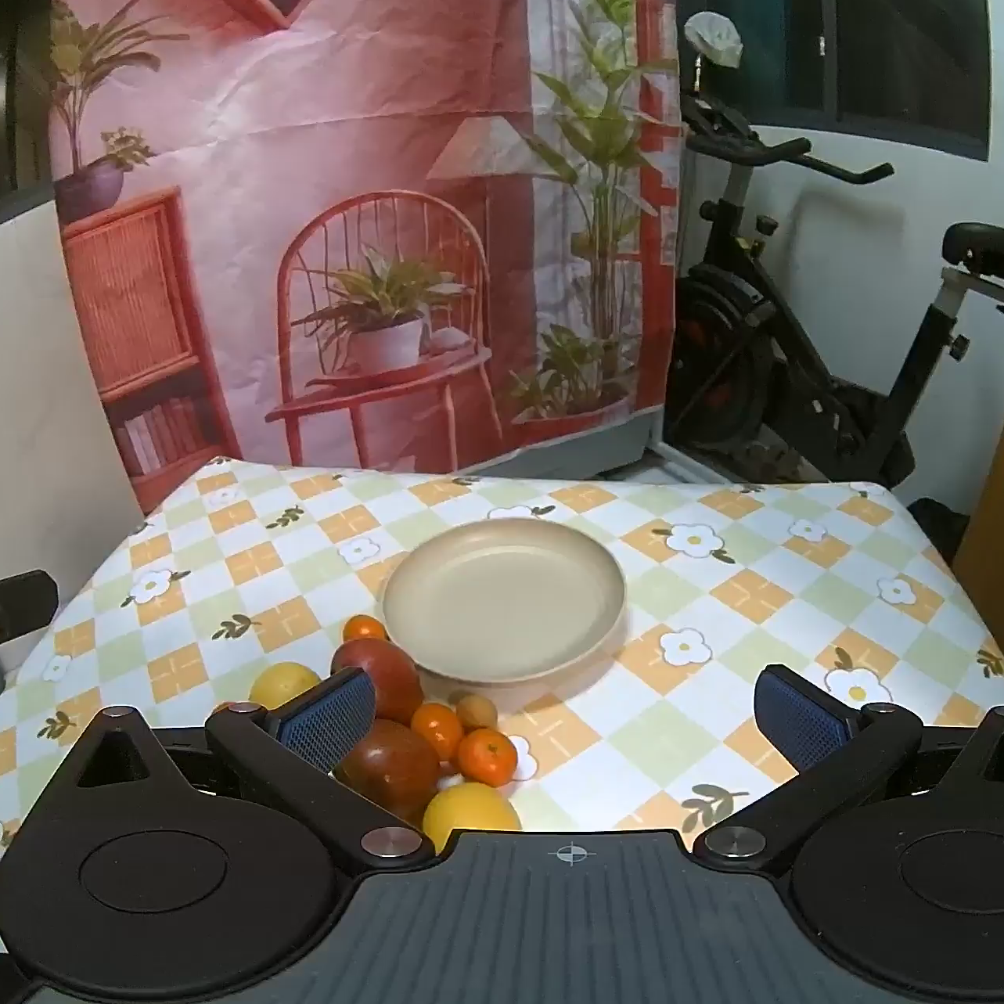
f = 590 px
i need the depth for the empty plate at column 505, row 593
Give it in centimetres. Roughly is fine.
Roughly 49 centimetres.
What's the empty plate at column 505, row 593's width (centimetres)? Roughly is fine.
Roughly 20 centimetres.
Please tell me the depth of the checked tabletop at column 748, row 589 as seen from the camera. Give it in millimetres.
Roughly 493 millimetres.
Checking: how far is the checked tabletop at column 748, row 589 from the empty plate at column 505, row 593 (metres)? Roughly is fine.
Roughly 0.21 metres.
